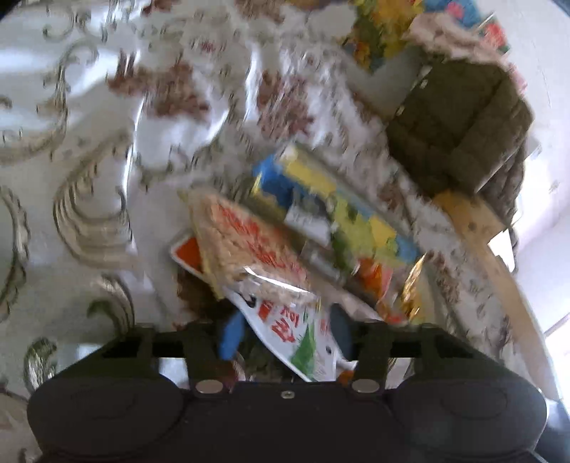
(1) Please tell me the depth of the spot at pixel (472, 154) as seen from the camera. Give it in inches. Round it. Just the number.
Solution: 23
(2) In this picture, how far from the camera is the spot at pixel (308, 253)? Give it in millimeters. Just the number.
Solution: 220
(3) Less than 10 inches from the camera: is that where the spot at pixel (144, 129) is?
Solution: yep
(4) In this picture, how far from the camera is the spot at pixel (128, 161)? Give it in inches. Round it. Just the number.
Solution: 5
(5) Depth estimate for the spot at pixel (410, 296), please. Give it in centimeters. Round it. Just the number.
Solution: 31
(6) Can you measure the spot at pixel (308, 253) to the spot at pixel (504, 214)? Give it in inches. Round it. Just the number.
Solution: 35
